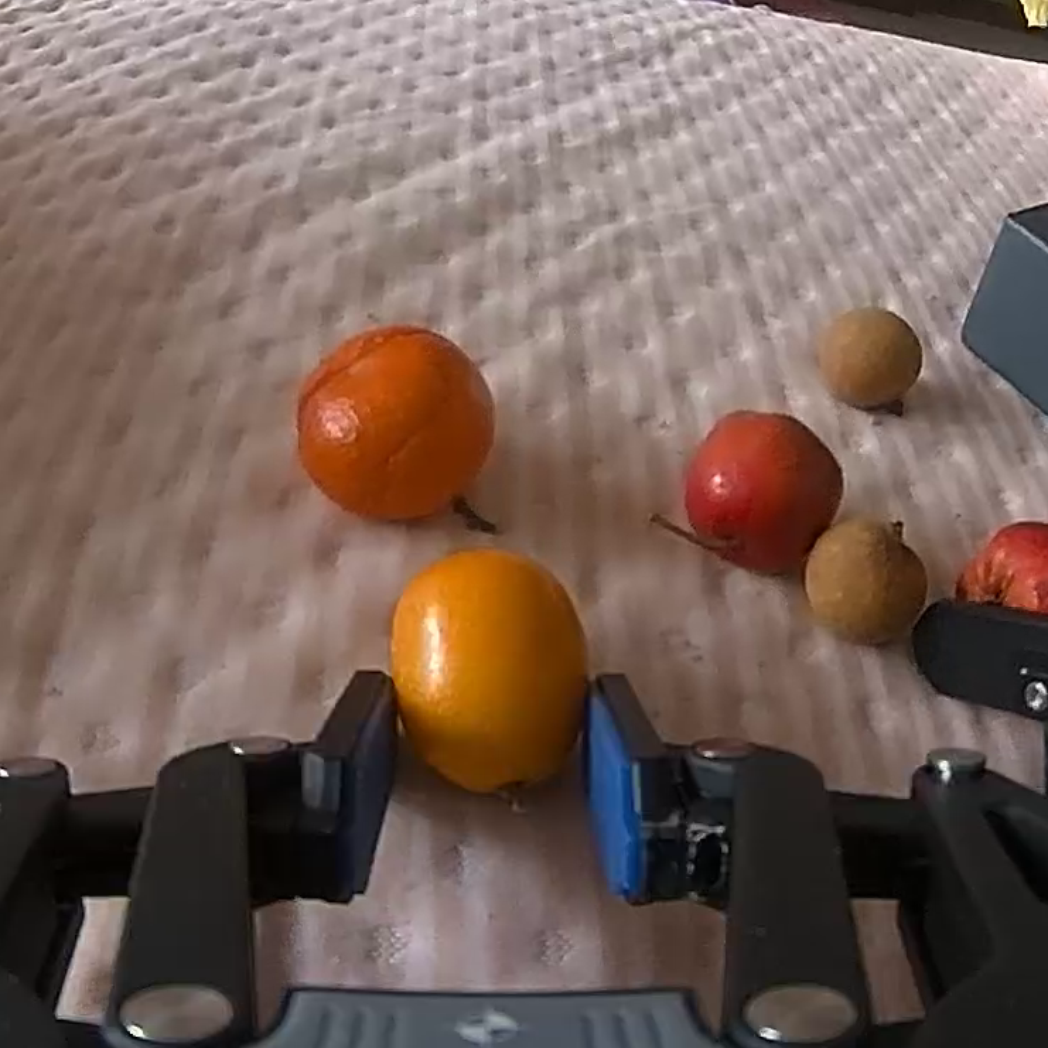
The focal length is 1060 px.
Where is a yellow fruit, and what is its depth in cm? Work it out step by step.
Pixel: (490, 648)
Endpoints: (467, 550), (514, 786)
Span in pixels = sqrt((514 - 467)**2 + (786 - 550)**2) = 241 px
Physical span ~ 3.6 cm
Distance = focal length * physical span / span in pixels = 1060 * 3.6 / 241 = 15.8 cm
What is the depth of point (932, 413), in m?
0.25
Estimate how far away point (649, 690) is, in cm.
18.5
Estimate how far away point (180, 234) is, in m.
0.27
